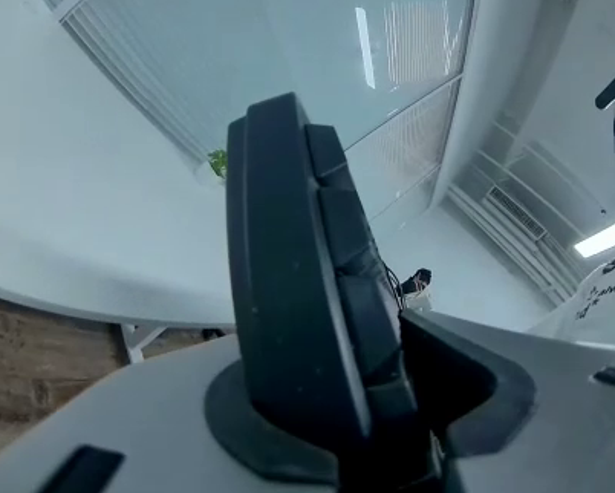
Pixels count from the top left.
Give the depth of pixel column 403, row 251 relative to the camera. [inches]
113.4 inches

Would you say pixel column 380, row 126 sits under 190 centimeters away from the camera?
yes

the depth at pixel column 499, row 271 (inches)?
96.8 inches

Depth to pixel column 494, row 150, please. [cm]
202.9 centimeters

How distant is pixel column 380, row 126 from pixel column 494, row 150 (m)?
2.115 meters

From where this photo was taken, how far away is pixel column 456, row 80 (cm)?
99.6 centimeters

